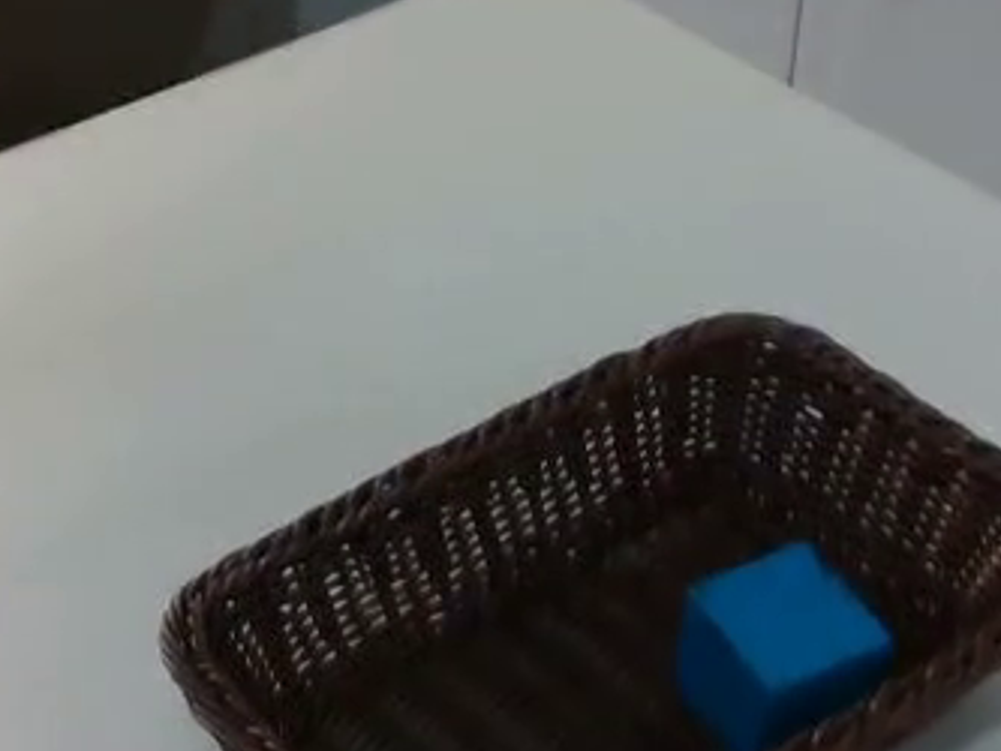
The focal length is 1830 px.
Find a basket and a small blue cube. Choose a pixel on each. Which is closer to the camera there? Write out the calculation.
Basket: at (437, 662), depth ≈ 67.4 cm
Small blue cube: at (777, 653), depth ≈ 59.6 cm
Compare the depths: 59.6 < 67.4
Closer to the camera: small blue cube
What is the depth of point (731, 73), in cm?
99.2
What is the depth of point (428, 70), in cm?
100.7
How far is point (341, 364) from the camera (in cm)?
82.1
